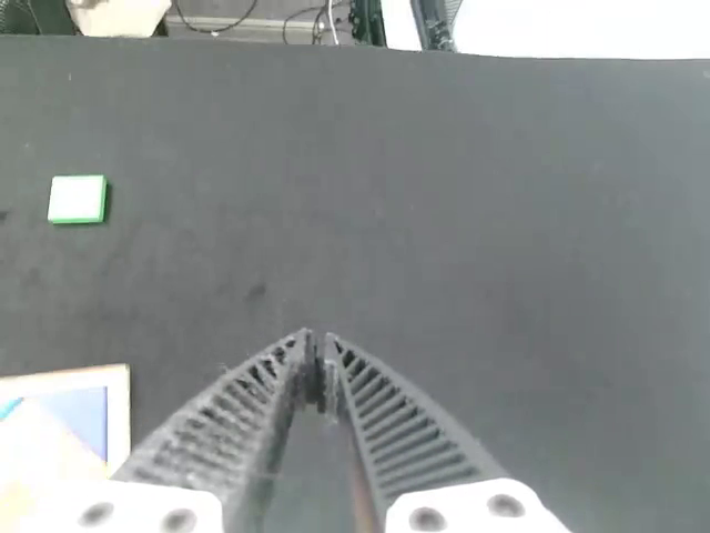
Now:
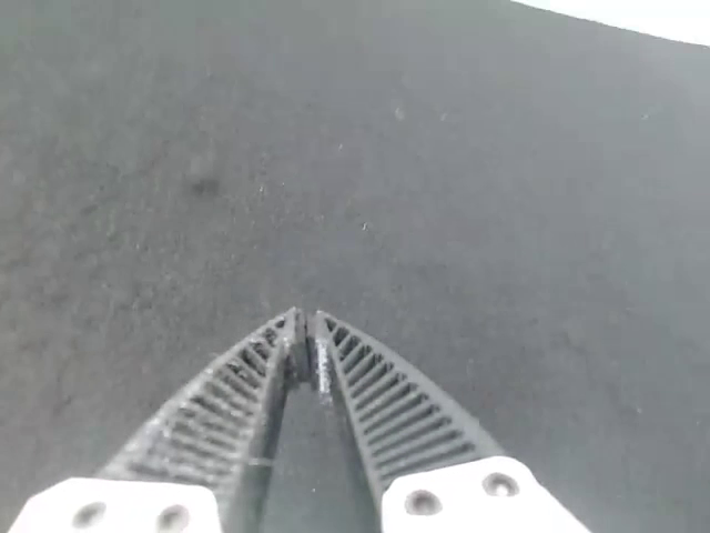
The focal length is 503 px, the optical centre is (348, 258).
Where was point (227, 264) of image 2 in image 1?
[269, 306]
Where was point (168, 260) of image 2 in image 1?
[237, 308]
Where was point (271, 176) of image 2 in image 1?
[288, 240]
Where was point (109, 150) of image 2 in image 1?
[195, 242]
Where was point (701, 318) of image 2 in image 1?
[578, 296]
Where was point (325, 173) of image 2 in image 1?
[321, 232]
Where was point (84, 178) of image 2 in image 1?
[186, 264]
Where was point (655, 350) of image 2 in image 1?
[534, 323]
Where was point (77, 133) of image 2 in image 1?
[176, 235]
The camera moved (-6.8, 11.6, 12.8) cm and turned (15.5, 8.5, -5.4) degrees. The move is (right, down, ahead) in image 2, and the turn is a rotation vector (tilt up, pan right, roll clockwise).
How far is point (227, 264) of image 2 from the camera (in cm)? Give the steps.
Match in image 1: (269, 306)
Lens distortion: small
Without the rotation = (269, 306) rotated by (-15.5, -8.5, 5.4) degrees = (170, 443)
Parallax in y = 443 - 264 = 179 px
Pixels from centre = 443 - 258 = 185 px
Depth = (focal length × move down - pixels from centre × move ahead) / parallax = (503 × 11.6 - 185 × 12.8) / 179 = (5834.8 - 2368) / 179 = 3466.8 / 179 = 19.4 cm
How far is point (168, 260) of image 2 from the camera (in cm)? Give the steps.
Match in image 1: (237, 308)
Lens distortion: small
Without the rotation = (237, 308) rotated by (-15.5, -8.5, 5.4) degrees = (133, 443)
Parallax in y = 443 - 260 = 183 px
Pixels from centre = 443 - 258 = 185 px
Depth = (focal length × move down - pixels from centre × move ahead) / parallax = (503 × 11.6 - 185 × 12.8) / 183 = (5834.8 - 2368) / 183 = 3466.8 / 183 = 18.9 cm
